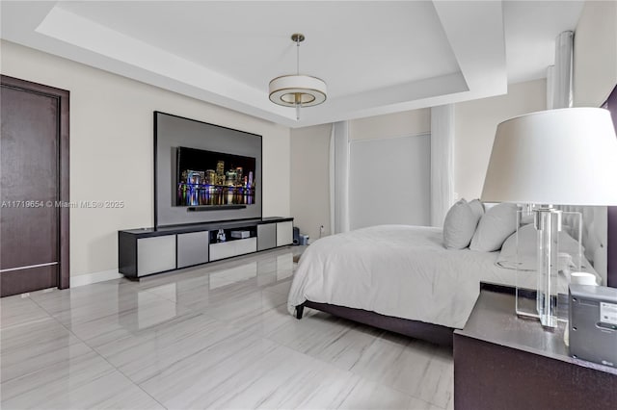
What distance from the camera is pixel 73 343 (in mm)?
2107

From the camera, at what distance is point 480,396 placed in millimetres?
882

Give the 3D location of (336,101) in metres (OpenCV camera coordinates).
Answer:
(0.47, -1.71, 5.11)

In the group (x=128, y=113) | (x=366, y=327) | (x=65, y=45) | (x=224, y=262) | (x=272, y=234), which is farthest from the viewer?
(x=272, y=234)

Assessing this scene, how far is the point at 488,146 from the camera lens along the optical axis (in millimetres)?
4457

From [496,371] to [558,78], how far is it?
10.5 feet

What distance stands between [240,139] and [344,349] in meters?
4.14

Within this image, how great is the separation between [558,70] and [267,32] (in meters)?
2.83

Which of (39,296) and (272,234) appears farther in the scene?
(272,234)

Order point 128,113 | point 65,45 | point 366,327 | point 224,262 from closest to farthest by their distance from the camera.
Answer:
point 366,327 < point 65,45 < point 128,113 < point 224,262

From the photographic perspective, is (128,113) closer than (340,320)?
No

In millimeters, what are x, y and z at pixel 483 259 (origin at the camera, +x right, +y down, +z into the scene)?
(1060, 330, 1879)

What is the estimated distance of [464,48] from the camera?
9.59ft

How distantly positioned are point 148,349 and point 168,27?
293 cm

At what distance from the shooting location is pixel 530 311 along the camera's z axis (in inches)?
43.5

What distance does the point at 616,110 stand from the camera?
1298mm

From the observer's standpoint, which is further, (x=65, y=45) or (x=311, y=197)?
(x=311, y=197)

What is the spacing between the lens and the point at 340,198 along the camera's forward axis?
19.1ft

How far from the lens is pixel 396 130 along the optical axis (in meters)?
5.34

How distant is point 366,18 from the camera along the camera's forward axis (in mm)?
2912

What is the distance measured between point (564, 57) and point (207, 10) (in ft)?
10.9

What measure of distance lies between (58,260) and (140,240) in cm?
81

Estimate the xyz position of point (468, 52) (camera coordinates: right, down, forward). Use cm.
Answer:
(154, -148, 300)
